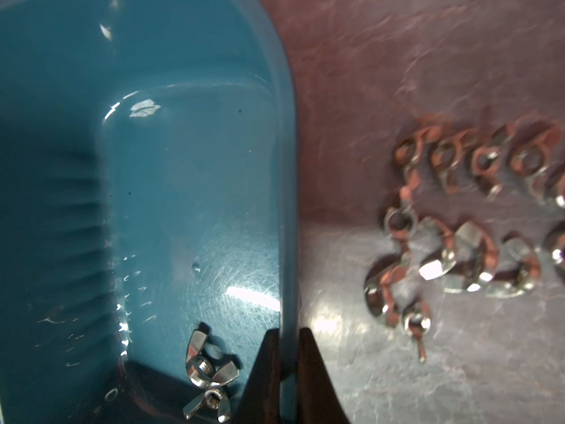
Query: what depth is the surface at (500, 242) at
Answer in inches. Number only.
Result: 5.2
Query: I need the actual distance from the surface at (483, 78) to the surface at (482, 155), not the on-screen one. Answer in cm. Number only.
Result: 3.7
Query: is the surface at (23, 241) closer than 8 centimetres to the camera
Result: No.
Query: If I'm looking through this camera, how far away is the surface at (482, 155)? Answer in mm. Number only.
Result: 127
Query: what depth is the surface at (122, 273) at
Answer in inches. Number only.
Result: 6.8
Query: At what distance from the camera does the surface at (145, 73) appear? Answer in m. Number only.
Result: 0.141
